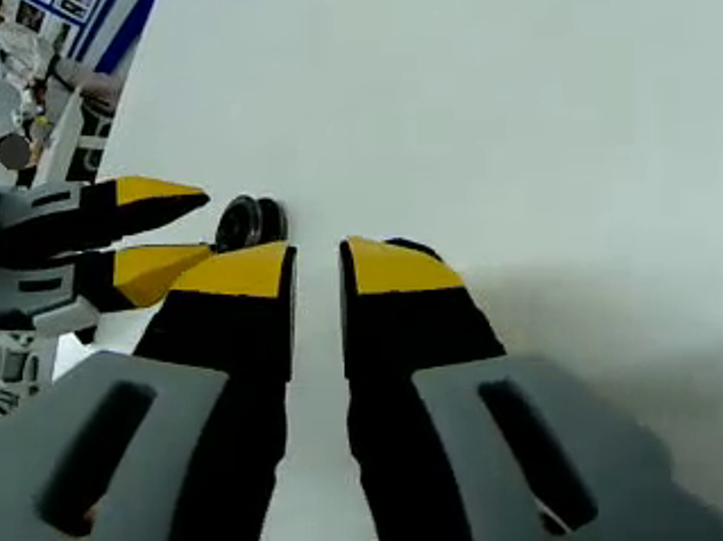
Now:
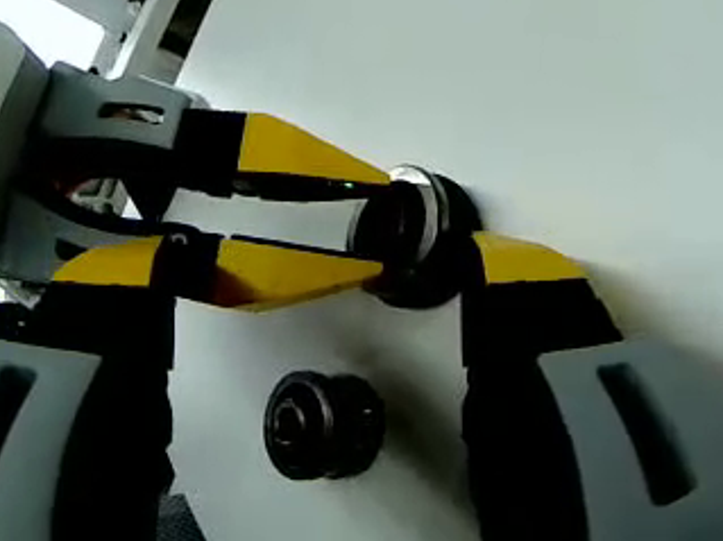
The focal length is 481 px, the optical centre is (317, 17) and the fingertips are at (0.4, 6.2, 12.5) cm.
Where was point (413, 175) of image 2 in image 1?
[244, 201]
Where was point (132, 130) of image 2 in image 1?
[55, 206]
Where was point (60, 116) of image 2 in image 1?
[7, 213]
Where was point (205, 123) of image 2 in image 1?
[95, 190]
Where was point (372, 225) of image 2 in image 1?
[223, 230]
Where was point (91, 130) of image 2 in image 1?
[29, 214]
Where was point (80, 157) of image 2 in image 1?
[24, 235]
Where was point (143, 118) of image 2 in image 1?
[59, 201]
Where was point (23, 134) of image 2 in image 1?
out of view
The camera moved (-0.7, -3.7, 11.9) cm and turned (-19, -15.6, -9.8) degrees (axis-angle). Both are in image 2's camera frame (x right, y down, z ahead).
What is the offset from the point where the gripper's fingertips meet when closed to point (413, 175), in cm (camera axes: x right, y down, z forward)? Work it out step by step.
Match in image 1: (244, 201)
Lens distortion: small
With the camera's turn undone = (244, 201) rotated by (19, 15.6, 9.8) degrees = (362, 29)
Disparity in y = 29 − 175 = -146 px
Pixels from centre = 29 − 17 = 12 px
Depth = (focal length × move down − pixels from centre × move ahead) ÷ disparity = (481 × (-3.7) − 12 × 11.9) ÷ (-146) = (-1779.7 − 142.8) ÷ (-146) = -1922.5 ÷ (-146) = 13.2 cm
Right of the camera ≈ 2.8 cm
Down from the camera ≈ 4.6 cm
Offset = (right, down, depth) − fingertips = (2.8, 4.6, 13.2) − (0.4, 6.2, 12.5) = (2.4, -1.6, 0.7) cm
Between the fingers? maybe
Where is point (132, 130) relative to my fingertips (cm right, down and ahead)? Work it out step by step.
Match in image 1: (55, 206)
Lens distortion: too large to triangulate
Depth by eye ≈ 14.8 cm
Right of the camera ≈ -6.1 cm
Down from the camera ≈ 3.7 cm
Offset = (right, down, depth) − fingertips = (-6.1, 3.7, 14.8) − (0.4, 6.2, 12.5) = (-6.5, -2.5, 2.3) cm
Between the fingers? no
